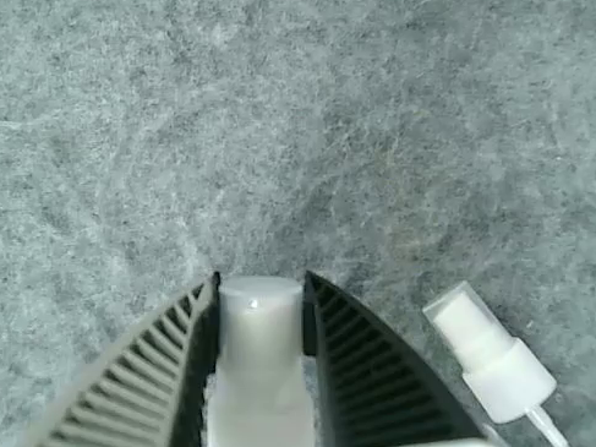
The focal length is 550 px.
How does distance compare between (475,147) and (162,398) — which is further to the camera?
(475,147)

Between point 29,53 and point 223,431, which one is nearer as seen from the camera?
point 223,431

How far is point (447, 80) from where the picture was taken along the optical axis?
0.611 ft

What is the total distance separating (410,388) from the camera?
94mm

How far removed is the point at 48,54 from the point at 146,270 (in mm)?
82

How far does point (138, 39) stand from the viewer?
0.623ft

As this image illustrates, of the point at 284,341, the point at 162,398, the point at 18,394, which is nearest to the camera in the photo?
the point at 162,398

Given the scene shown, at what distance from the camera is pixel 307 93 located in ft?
0.609

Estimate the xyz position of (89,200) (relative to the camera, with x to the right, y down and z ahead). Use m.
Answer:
(-0.069, -0.008, 0.183)

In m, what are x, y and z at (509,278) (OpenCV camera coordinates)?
(0.067, 0.017, 0.176)

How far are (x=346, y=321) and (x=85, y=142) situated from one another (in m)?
0.118

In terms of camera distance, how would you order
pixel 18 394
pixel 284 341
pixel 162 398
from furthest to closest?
pixel 18 394, pixel 284 341, pixel 162 398

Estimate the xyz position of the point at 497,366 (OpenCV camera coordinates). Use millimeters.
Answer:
(61, 44, 169)

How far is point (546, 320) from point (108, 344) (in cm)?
13.9

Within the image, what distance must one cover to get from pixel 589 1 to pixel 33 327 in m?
0.214

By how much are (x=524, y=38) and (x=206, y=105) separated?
0.109 metres

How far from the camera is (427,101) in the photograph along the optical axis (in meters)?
0.185

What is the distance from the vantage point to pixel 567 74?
18.7 cm

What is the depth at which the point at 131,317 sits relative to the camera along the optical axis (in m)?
0.177

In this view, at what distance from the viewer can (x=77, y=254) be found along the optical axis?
180 mm

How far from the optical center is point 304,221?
0.179 metres

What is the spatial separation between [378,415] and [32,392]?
13.2 cm

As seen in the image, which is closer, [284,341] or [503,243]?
[284,341]
